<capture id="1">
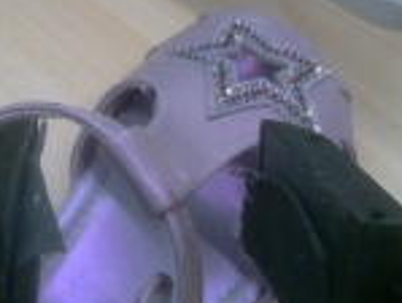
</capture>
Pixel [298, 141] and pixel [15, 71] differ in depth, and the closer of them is pixel [298, 141].
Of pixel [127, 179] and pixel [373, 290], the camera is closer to pixel [373, 290].
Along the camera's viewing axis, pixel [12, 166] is 8.0 centimeters out.
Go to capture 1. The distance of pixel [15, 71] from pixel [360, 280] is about 15.8 centimeters.
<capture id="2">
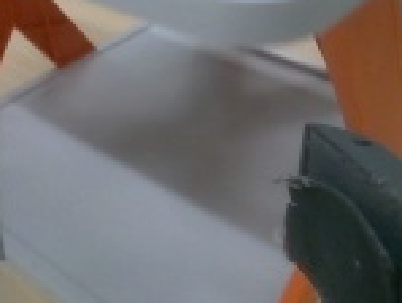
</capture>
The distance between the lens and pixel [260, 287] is 27.2 centimeters.
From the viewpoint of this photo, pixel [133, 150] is 34.4 centimeters away.
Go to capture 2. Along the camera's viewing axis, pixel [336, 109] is 38.5 centimeters out.
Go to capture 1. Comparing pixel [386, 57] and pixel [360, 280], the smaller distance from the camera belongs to pixel [360, 280].
